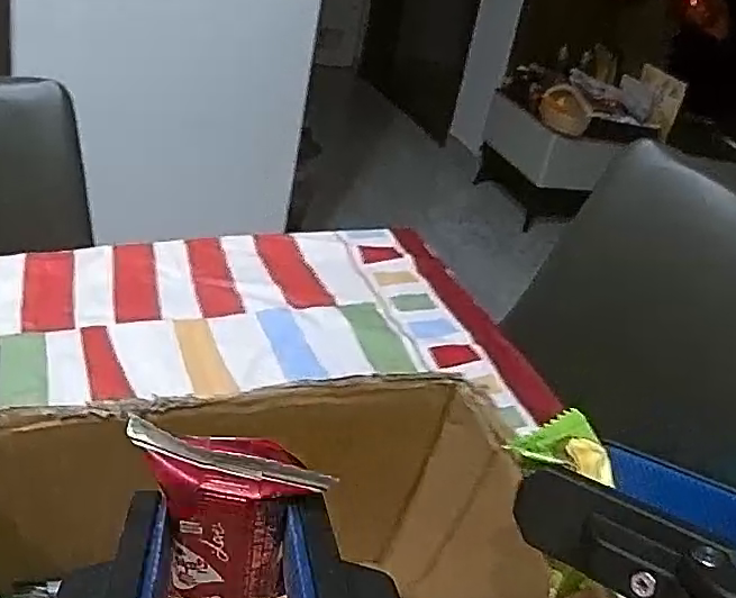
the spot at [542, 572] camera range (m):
0.25
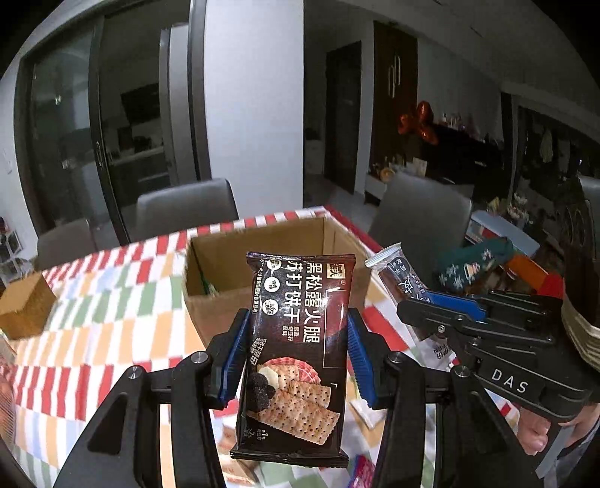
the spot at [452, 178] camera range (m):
2.63
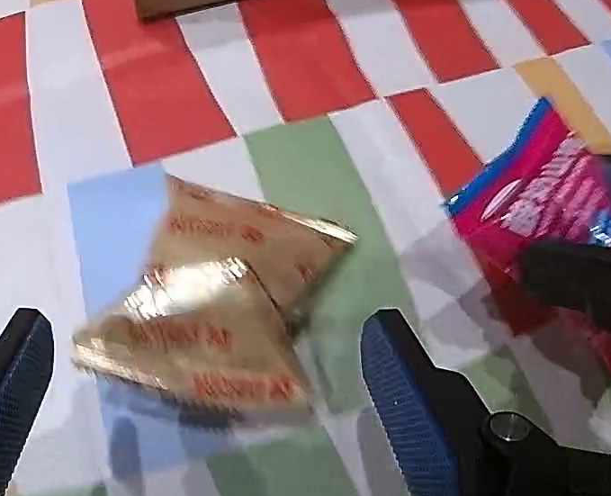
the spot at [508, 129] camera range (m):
0.22
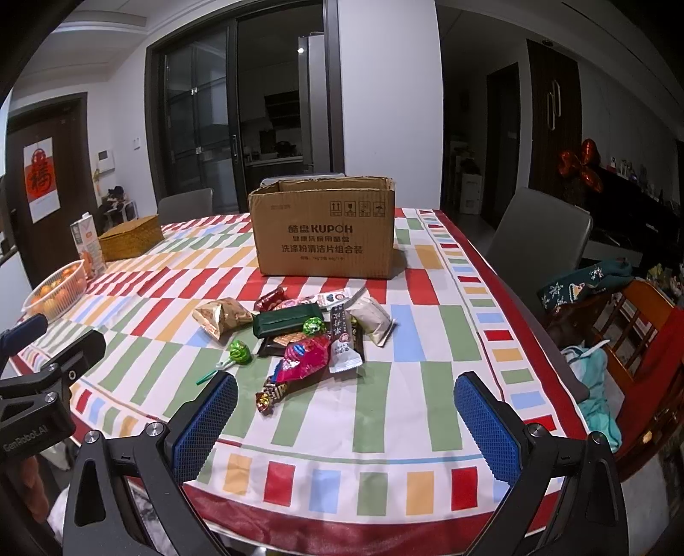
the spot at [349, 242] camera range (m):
0.40
